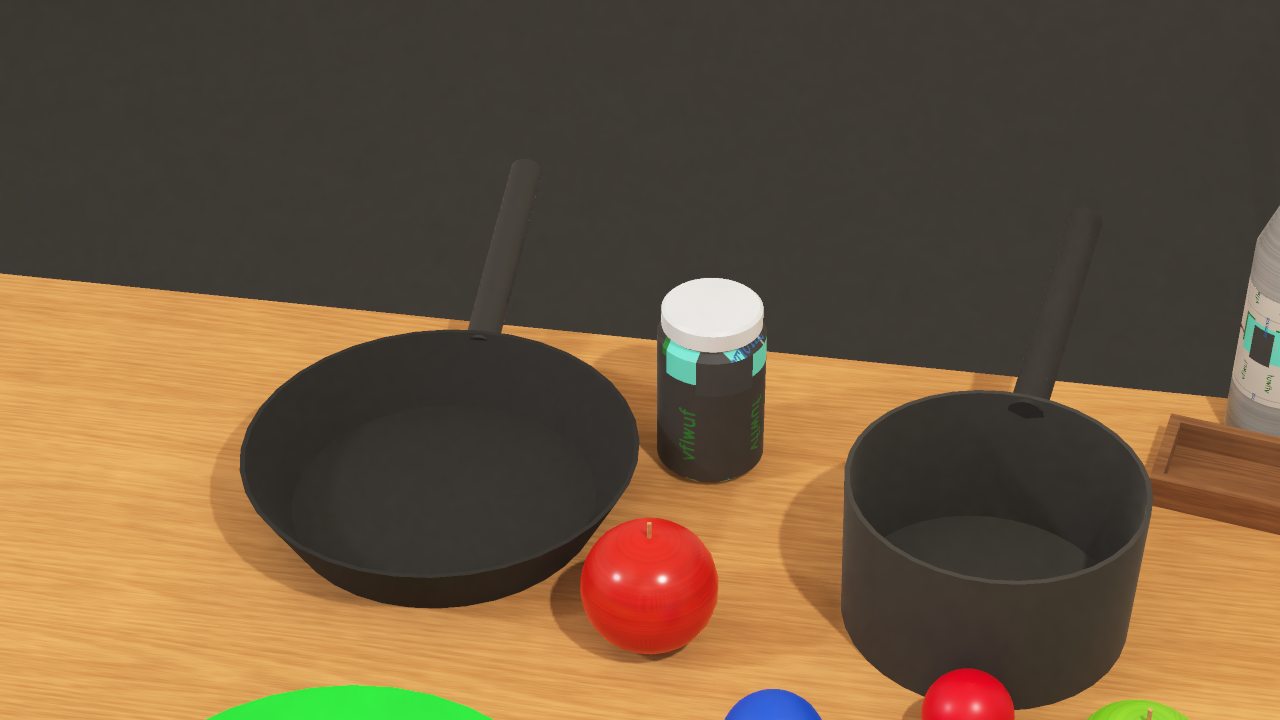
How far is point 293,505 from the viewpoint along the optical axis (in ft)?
4.640

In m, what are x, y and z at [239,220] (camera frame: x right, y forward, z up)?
(-0.549, 3.180, 0.191)

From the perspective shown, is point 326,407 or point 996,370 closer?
point 326,407

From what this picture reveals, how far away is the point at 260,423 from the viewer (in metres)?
1.418

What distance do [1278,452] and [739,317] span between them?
350 mm

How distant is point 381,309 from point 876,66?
944mm

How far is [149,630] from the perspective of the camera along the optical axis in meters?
1.331

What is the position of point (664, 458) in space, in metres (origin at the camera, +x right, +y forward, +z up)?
(0.015, 1.439, -0.061)

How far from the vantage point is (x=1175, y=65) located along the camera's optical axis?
11.545 feet

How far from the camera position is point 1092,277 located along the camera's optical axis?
305.9cm

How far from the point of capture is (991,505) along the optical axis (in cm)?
139.8

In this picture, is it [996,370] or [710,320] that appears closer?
[710,320]

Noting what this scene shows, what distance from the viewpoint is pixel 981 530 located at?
1.393m

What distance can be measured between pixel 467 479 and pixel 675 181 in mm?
1858

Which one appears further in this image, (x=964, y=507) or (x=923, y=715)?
(x=964, y=507)

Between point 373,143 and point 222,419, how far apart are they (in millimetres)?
1890

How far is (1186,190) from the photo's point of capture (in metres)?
3.232
